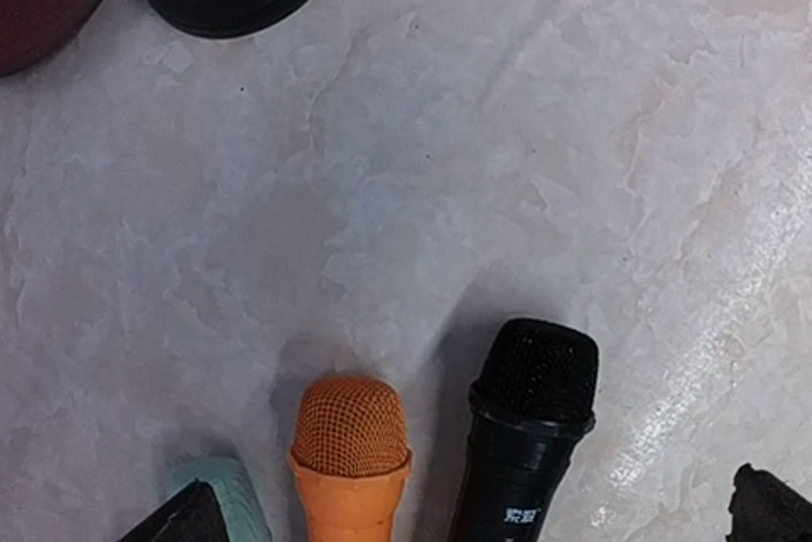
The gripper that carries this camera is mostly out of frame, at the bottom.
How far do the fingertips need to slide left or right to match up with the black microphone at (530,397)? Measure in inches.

I'd say 0.8in right.

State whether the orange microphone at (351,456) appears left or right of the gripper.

From what I can see, left.

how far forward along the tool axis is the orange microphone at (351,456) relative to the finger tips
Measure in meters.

Approx. 0.085m.

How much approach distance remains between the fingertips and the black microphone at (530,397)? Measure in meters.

That'd be 0.095m.

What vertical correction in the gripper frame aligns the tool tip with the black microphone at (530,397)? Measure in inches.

Move 2.4in down.

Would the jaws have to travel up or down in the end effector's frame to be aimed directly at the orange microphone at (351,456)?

The gripper should go down.

